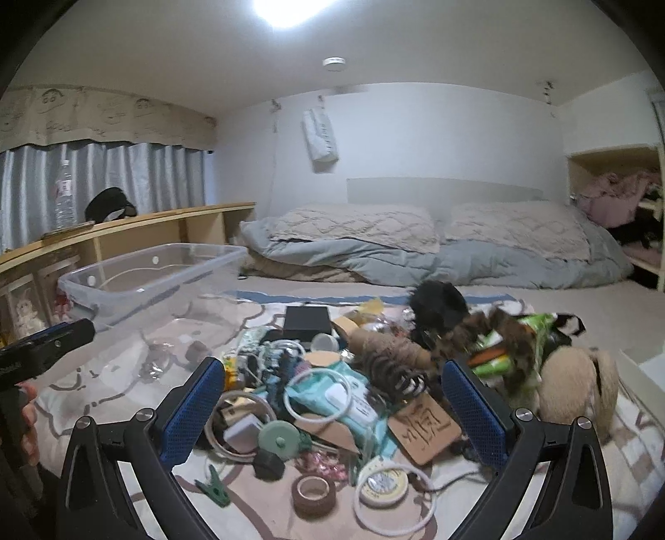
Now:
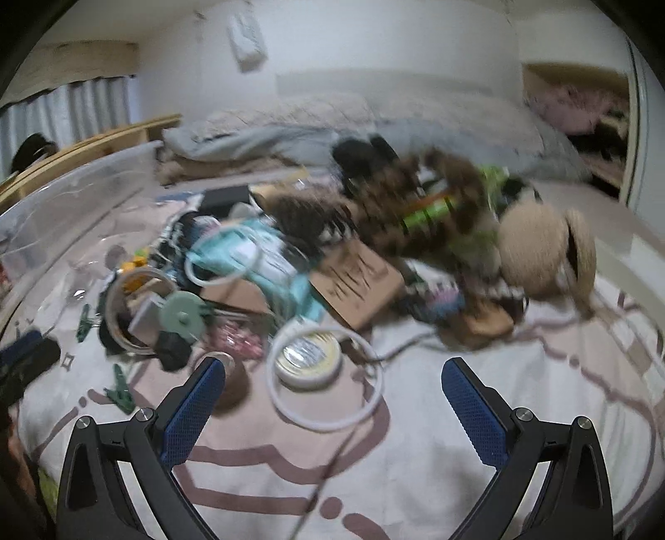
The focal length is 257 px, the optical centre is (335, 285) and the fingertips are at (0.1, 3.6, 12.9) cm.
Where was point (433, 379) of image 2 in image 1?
[471, 504]
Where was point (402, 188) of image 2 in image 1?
[468, 342]
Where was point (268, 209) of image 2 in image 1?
[352, 349]
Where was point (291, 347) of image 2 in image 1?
[373, 478]
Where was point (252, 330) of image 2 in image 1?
[339, 459]
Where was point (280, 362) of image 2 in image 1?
[364, 488]
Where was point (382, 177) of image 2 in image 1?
[453, 335]
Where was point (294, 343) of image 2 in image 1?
[376, 476]
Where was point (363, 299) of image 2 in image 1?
[428, 443]
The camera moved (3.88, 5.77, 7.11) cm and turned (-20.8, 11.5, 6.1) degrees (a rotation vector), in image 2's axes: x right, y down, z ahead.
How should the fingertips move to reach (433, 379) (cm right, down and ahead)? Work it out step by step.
Same point in image 1: (471, 504)
Lens distortion: too large to triangulate
Estimated depth ≈ 16.5 cm
Right of the camera ≈ 7.0 cm
Down from the camera ≈ 6.7 cm
Offset = (right, down, depth) − fingertips = (7.0, 6.7, 16.5) − (0.1, 3.6, 12.9) = (6.9, 3.1, 3.6) cm
Between the fingers? no
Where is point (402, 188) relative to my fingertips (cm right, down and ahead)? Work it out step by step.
Same point in image 1: (468, 342)
Lens distortion: too large to triangulate
Estimated depth ≈ 28.6 cm
Right of the camera ≈ 8.2 cm
Down from the camera ≈ -11.6 cm
Offset = (right, down, depth) − fingertips = (8.2, -11.6, 28.6) − (0.1, 3.6, 12.9) = (8.1, -15.2, 15.7) cm
Between the fingers? no
